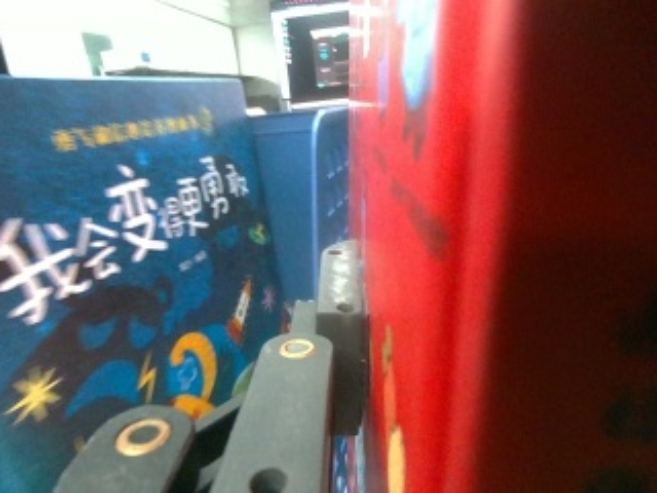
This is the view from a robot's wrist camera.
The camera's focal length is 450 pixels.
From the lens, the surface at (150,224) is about 8.1 in away.
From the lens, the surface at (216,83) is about 10.5 in away.
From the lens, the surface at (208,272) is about 9.7 in away.
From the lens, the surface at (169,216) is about 8.6 in away.
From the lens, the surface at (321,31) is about 66.0 in away.
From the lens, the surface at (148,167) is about 8.1 in away.
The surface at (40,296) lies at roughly 6.0 in from the camera.
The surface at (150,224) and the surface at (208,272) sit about 2.0 in from each other.
